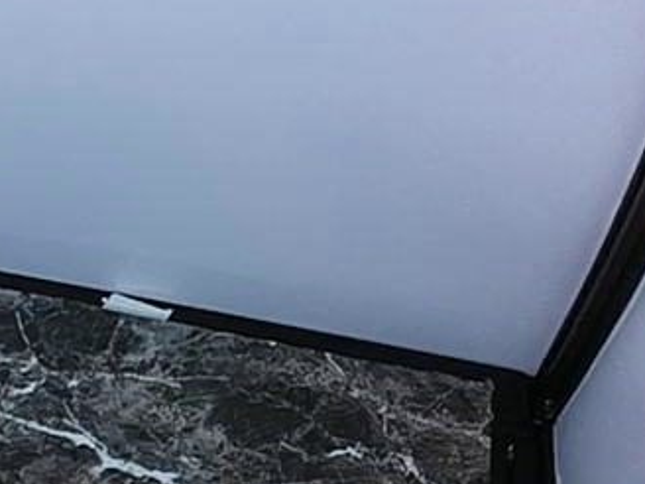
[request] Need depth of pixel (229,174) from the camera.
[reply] approx. 50.4 centimeters
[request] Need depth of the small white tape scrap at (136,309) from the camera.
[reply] approx. 56.9 centimeters
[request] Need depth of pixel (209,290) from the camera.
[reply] approx. 58.0 centimeters
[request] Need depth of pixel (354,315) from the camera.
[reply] approx. 57.6 centimeters
